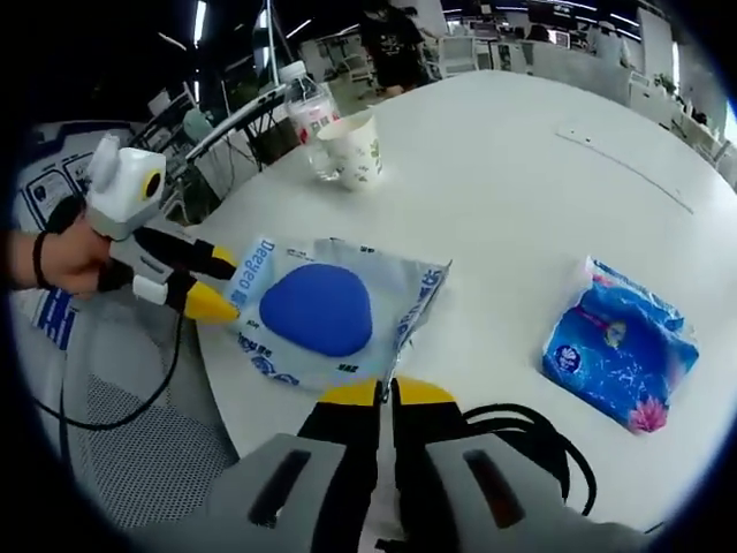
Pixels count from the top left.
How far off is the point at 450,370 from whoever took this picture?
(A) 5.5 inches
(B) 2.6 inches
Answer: A
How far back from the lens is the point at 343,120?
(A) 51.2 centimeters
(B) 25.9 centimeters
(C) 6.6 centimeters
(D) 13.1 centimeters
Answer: B
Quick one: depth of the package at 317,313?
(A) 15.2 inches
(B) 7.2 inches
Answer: B
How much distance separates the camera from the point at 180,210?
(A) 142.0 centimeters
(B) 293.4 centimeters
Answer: A
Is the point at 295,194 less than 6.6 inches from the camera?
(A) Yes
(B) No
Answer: B
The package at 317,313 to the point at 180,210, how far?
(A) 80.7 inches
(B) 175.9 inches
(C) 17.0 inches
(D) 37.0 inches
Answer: A
